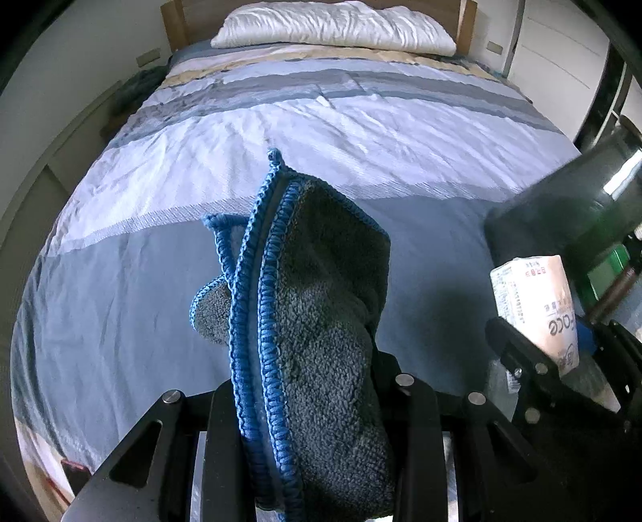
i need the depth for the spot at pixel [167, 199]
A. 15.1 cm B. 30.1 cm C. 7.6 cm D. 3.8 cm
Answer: B
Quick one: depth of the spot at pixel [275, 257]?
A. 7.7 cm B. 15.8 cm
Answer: A
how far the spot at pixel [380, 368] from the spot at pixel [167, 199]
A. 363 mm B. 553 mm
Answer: A
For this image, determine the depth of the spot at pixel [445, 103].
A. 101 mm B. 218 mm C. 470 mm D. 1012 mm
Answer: C
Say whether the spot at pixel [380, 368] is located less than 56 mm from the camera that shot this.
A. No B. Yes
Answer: A
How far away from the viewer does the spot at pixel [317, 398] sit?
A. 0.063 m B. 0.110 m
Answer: A
